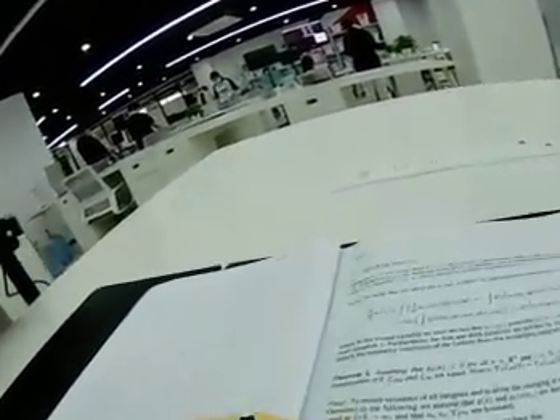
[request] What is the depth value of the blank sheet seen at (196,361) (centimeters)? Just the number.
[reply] 17.6
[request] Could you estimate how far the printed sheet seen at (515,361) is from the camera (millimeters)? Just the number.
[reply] 101
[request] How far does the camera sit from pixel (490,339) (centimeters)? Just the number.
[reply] 11.7
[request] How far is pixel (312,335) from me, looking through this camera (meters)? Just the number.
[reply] 0.161
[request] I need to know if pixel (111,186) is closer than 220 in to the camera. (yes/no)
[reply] yes
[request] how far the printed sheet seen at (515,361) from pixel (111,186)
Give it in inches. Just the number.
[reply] 129.4
